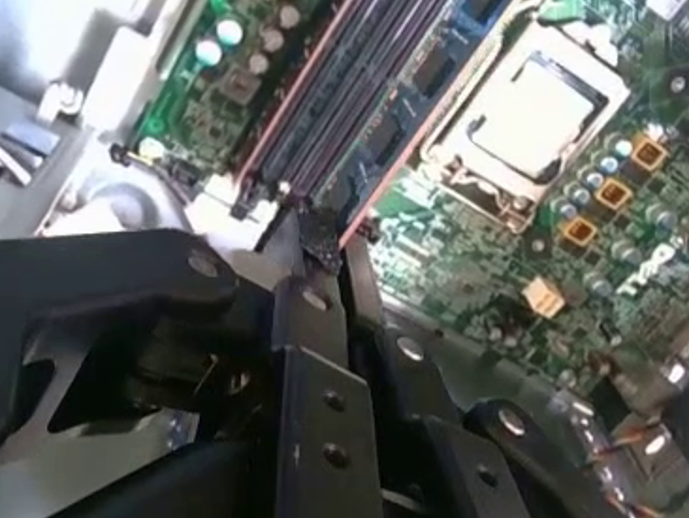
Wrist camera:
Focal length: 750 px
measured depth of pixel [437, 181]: 28.3 cm
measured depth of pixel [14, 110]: 25.4 cm
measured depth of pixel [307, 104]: 26.0 cm
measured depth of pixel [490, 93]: 26.8 cm
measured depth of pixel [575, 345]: 32.8 cm
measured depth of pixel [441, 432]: 10.0 cm
